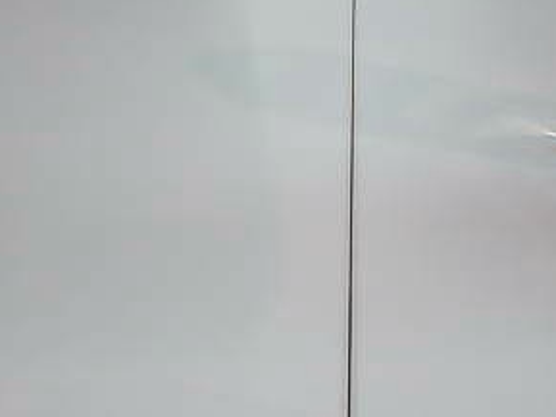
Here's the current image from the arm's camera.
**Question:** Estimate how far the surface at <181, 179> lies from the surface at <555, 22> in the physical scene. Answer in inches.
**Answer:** 9.9 inches

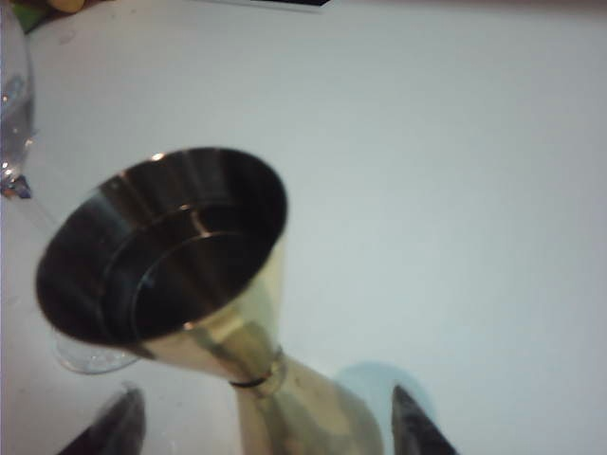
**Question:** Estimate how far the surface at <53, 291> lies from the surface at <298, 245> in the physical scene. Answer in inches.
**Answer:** 6.6 inches

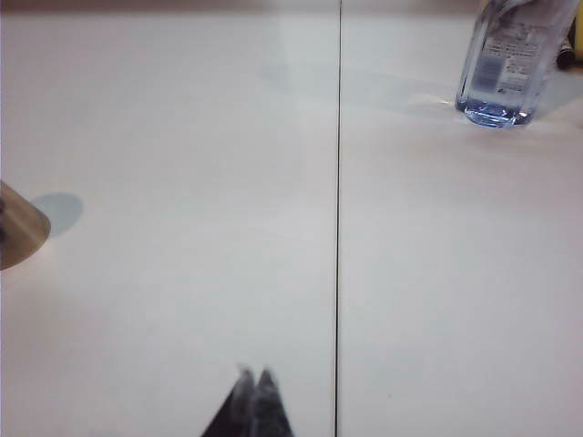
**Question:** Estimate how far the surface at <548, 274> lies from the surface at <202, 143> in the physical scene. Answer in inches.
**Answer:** 9.8 inches

